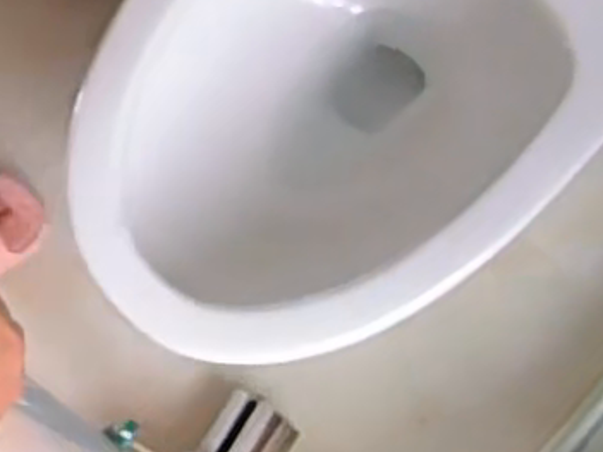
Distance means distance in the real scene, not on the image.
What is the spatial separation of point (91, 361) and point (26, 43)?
1.209 ft

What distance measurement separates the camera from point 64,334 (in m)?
1.19

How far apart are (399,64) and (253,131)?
0.21 m

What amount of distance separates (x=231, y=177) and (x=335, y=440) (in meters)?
0.41

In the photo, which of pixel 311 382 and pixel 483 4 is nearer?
pixel 483 4

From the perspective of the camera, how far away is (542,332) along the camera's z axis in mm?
1210

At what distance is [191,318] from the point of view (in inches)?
33.73

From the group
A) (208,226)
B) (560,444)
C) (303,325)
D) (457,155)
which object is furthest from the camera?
(560,444)

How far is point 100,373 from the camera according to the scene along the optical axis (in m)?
1.18

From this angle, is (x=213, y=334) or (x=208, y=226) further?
(x=208, y=226)

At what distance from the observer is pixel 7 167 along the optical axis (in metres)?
1.24

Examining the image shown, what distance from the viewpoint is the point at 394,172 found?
1.05 meters

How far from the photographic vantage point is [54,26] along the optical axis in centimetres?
128.1

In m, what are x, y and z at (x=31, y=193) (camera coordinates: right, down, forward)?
(-0.289, -0.035, 1.230)

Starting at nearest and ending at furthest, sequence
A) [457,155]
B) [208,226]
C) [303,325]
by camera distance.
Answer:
1. [303,325]
2. [208,226]
3. [457,155]

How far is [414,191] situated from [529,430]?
321 mm

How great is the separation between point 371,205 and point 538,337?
28.0 centimetres

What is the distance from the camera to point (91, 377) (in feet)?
3.86

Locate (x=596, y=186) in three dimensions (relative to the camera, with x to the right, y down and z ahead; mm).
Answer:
(313, -43, 1272)

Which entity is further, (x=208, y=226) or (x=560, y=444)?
(x=560, y=444)

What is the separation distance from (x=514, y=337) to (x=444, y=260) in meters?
0.38

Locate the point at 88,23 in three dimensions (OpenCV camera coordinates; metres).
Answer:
(-0.237, -0.226, 1.275)

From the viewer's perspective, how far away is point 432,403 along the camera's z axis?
1.24m
